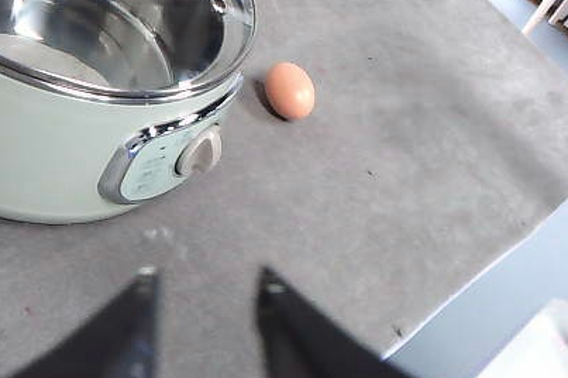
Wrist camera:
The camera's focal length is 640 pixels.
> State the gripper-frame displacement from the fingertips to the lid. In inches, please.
left by 3.8 inches / up by 0.4 inches / forward by 15.4 inches
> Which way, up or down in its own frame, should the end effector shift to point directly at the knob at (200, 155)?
down
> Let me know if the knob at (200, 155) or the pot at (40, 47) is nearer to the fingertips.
the knob
